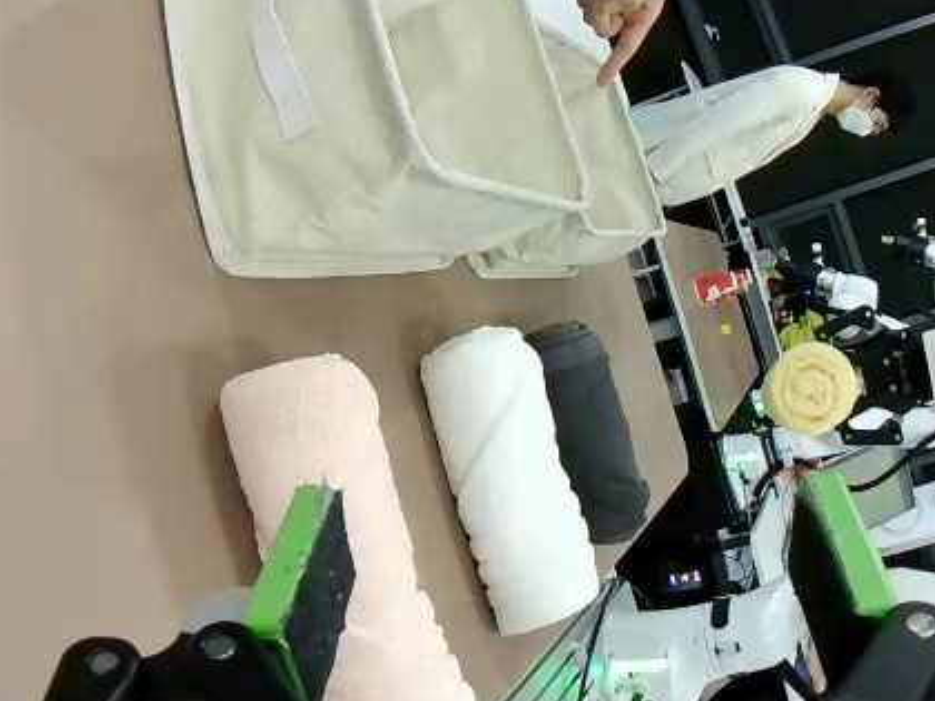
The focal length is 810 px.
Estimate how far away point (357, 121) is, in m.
0.376
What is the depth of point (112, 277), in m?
0.333
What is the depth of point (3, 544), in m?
0.237
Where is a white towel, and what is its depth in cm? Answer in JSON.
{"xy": [508, 477], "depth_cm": 52.8}
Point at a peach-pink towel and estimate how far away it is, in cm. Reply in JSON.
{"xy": [390, 637], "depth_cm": 33.8}
